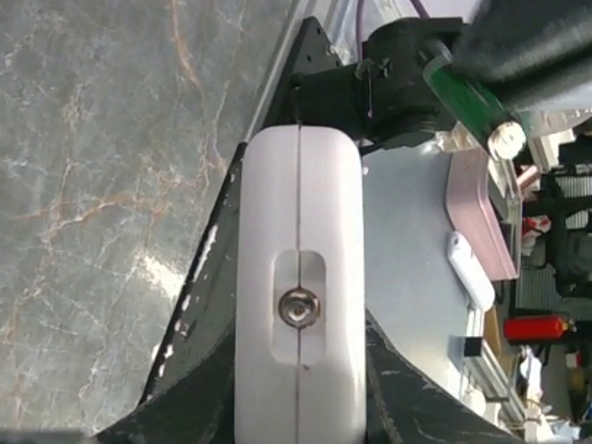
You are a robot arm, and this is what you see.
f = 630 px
- Depth to the surface at (x=477, y=371), please. Give it in metres. Tell me briefly.
- 0.856 metres, roughly.
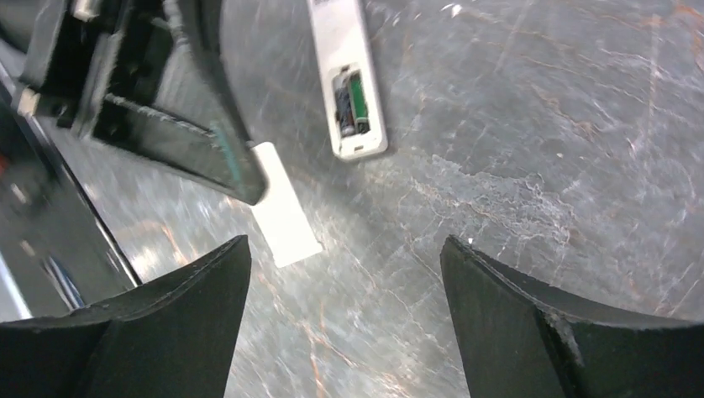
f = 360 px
- Depth to the surface at (x=575, y=118), please. Give it in metres. Tell me briefly.
- 0.223 metres, roughly.
